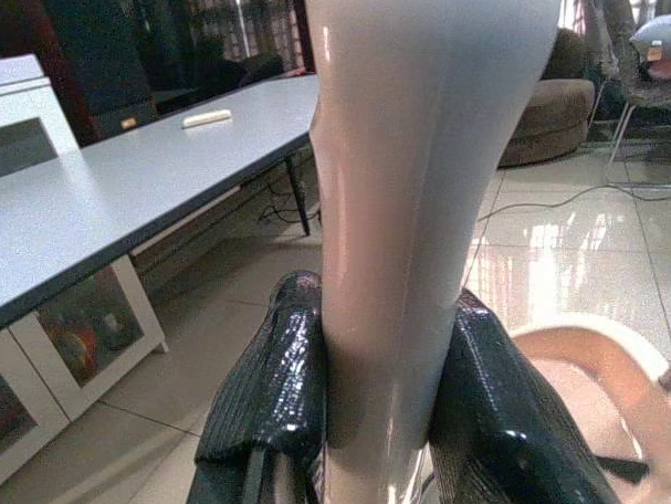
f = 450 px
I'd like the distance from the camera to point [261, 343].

7.3 cm

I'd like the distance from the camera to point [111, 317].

117.4 cm

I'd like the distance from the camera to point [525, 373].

6.5 cm

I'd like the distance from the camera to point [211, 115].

104.3 cm

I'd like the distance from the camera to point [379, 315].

6.0 cm

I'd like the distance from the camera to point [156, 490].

90.8 cm

